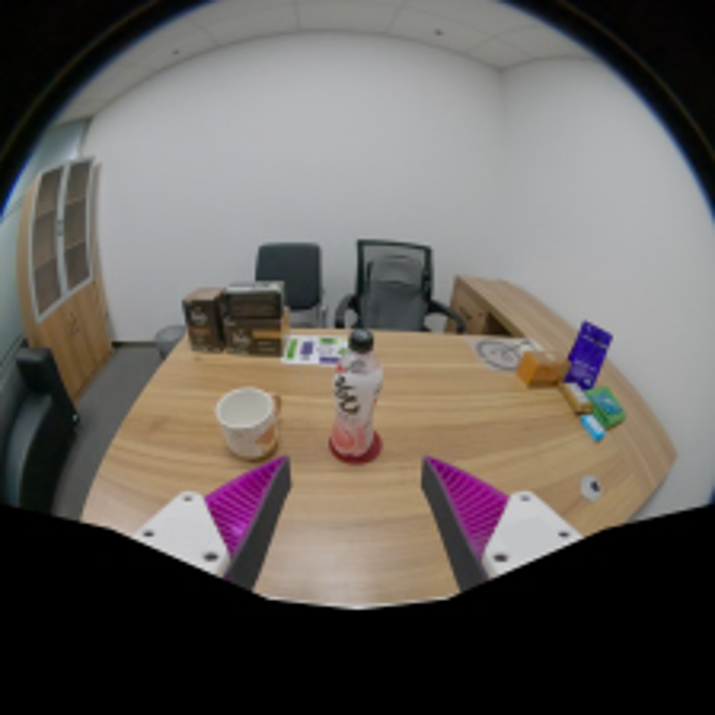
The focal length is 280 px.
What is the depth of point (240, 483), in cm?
11.3
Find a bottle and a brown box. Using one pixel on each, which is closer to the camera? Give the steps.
Bottle: pixel (359, 375), depth: about 34.3 cm
Brown box: pixel (202, 308), depth: about 58.8 cm
Depths: 34.3 < 58.8
Closer to the camera: bottle
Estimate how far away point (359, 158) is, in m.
1.398
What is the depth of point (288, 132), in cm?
125.8
